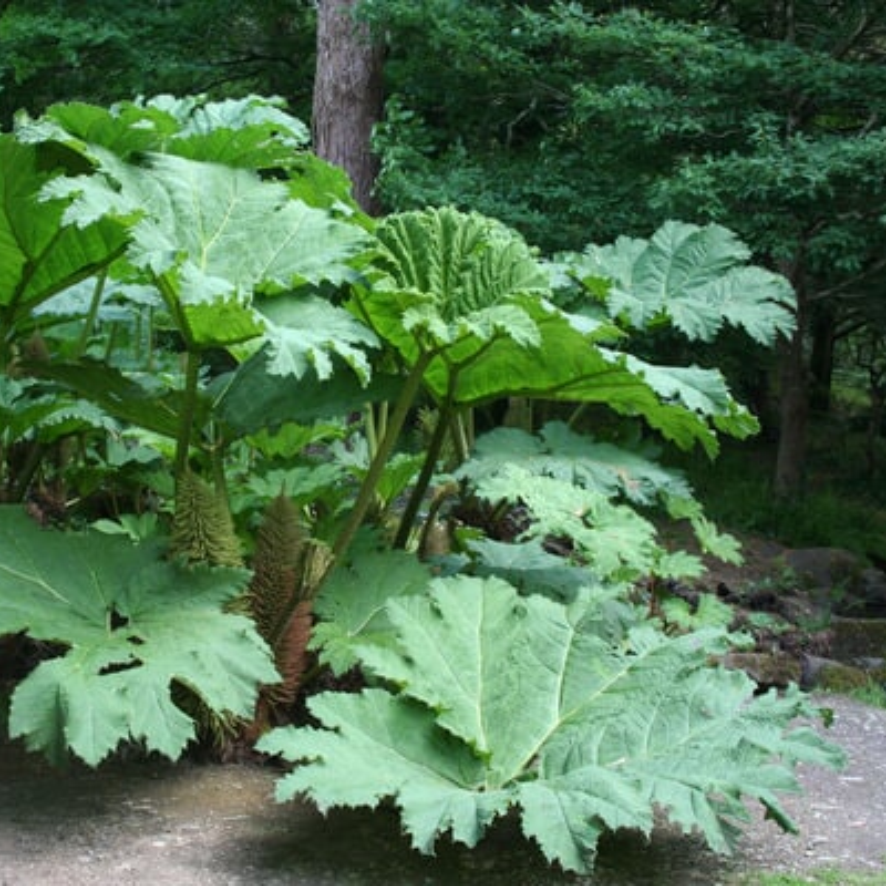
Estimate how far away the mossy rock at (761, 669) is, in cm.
593.4
